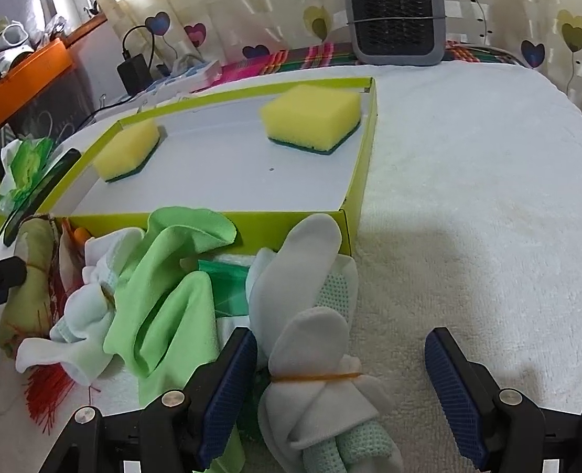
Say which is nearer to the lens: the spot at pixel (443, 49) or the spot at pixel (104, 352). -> The spot at pixel (104, 352)
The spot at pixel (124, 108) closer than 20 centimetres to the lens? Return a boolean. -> False
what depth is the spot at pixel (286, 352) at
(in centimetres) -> 9.7 centimetres
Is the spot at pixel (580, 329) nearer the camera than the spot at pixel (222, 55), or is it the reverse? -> The spot at pixel (580, 329)
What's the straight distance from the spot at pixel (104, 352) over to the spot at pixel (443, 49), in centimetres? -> 42.5 centimetres
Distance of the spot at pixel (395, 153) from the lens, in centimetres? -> 20.4 centimetres
